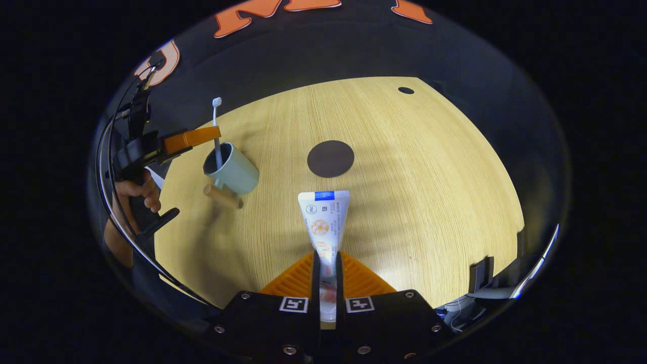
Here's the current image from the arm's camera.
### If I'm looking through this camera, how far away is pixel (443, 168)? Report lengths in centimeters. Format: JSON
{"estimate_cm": 27.4}

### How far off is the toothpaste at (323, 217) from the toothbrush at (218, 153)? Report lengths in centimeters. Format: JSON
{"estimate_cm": 25.5}

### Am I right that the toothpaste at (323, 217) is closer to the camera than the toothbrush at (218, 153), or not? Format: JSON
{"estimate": true}

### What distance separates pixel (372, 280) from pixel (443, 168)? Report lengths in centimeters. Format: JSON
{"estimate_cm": 30.6}

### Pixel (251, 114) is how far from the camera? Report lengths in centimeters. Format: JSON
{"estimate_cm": 49.4}

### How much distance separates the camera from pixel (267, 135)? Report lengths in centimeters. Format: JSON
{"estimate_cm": 41.2}

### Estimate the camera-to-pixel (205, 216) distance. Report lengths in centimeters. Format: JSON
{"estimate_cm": 33.0}

